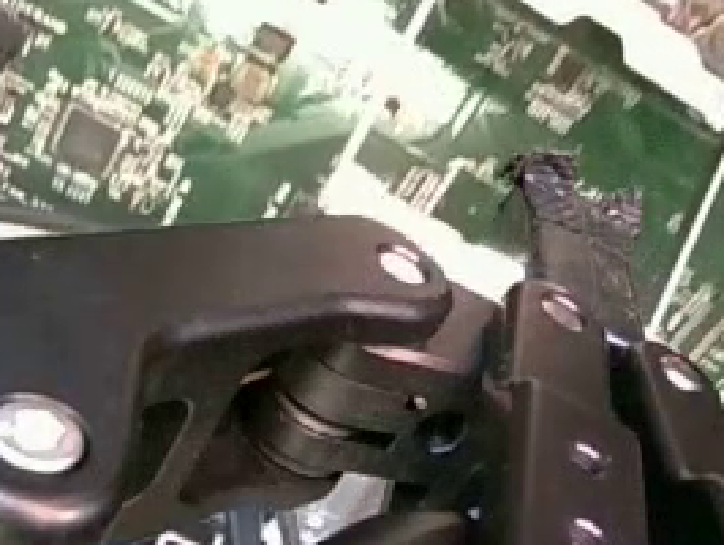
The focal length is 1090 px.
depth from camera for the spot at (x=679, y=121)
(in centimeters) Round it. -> Approx. 21 centimeters.
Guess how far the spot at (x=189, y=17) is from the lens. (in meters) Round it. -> Approx. 0.21 meters.
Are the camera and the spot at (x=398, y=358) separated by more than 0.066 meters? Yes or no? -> Yes.
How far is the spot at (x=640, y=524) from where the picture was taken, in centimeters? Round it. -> Approx. 9 centimeters.
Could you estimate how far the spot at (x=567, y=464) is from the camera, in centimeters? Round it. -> Approx. 9 centimeters.
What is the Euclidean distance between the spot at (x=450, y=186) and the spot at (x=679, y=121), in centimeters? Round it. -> Approx. 5 centimeters.
